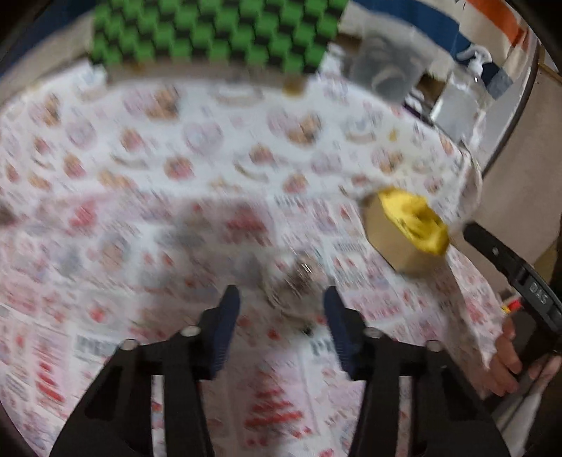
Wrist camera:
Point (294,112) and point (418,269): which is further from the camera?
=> point (418,269)
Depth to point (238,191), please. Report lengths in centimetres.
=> 23.8cm
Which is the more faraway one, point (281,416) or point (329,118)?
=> point (329,118)
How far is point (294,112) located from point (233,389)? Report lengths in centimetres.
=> 22.7cm
